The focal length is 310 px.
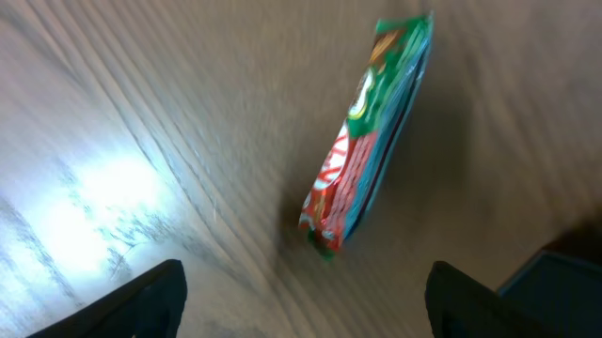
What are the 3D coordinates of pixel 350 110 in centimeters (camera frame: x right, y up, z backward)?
(2.4, 3.1, -15.7)

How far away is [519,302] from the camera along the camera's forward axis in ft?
0.640

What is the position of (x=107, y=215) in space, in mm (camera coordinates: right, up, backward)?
(-109, -25, -168)

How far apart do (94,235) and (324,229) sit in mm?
127

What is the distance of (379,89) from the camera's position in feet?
0.521

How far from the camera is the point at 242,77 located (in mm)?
177

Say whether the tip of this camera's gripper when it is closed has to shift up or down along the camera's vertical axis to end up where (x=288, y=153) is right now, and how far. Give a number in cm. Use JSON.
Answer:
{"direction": "up", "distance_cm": 4.3}

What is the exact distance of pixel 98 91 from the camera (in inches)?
6.51

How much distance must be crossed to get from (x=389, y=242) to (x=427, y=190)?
0.042 metres

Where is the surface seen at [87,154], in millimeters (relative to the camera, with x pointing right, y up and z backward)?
(-118, 8, -165)

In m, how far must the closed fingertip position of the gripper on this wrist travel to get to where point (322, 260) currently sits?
0.097

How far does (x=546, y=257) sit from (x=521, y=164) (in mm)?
66

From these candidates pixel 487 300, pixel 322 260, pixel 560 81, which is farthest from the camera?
pixel 560 81

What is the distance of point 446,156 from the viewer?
200mm

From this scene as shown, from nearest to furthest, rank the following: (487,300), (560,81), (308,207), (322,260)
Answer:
(487,300) → (308,207) → (322,260) → (560,81)

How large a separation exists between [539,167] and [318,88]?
0.544 ft

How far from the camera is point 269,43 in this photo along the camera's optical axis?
0.179 metres

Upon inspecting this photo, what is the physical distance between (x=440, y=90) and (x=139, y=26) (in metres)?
0.185

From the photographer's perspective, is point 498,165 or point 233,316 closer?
point 233,316

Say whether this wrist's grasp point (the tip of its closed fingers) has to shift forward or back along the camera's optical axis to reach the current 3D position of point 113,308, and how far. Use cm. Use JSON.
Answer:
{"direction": "back", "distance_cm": 3.2}

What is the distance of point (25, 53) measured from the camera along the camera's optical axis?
0.159 meters

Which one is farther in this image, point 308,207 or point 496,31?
point 496,31

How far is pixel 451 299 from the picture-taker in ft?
0.261

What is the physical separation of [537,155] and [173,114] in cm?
24.1

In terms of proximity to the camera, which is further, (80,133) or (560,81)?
(560,81)

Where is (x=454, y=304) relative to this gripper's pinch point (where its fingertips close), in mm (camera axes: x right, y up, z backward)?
(40, -1, 18)

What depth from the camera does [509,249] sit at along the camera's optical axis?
21.0 centimetres
